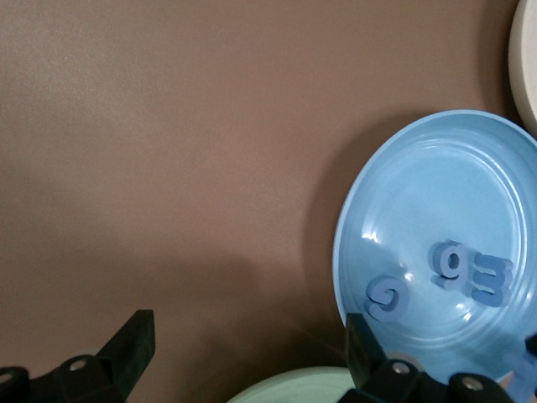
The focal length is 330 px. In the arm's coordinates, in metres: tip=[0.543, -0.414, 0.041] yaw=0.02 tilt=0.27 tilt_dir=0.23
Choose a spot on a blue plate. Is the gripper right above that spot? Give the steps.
Blue plate: at (451, 180)
Spot straight below the gripper: (236, 300)
Offset right in the picture: about 0.163 m
Offset up in the picture: about 0.075 m
Picture right, in the arm's axes = (cos(yaw), sin(yaw)) = (cos(0.02), sin(0.02)) = (1.000, 0.020)
Picture up, in the arm's axes = (-sin(yaw), cos(yaw)) = (-0.020, 1.000)
Move = offset right * picture right + offset up * picture up = 0.163 * (1.000, 0.020) + 0.075 * (-0.020, 1.000) = (0.162, 0.078) m
Goal = tip + move = (0.543, -0.414) + (0.162, 0.078) = (0.705, -0.336) m
Length of the move = sqrt(0.162^2 + 0.078^2) = 0.180 m
Lined up (within 0.02 m)? 0.180 >= 0.02, so no
